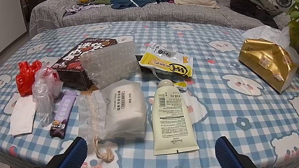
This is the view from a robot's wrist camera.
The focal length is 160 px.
Question: How wide is the cream tube at (171, 118) where the fingers would close on it, in m?
Answer: 0.057 m.

Question: At what distance from the camera does the cream tube at (171, 118) appear, in m?
Answer: 0.232 m.

